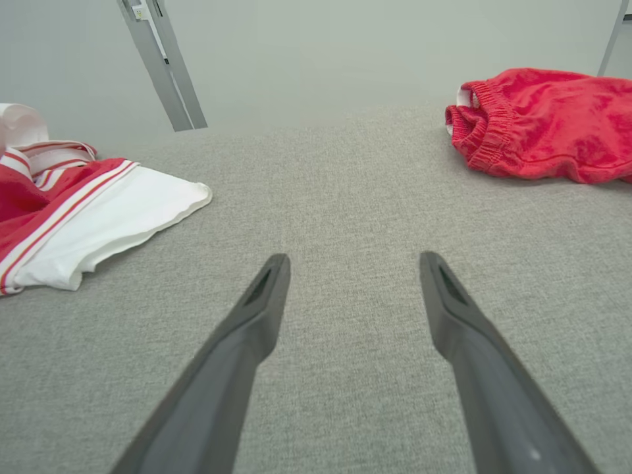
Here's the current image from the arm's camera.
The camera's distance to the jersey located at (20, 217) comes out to 10.5 inches.
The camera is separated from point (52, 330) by 7.9 inches.
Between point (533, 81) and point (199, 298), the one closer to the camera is point (199, 298).
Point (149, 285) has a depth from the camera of 8.4 inches.
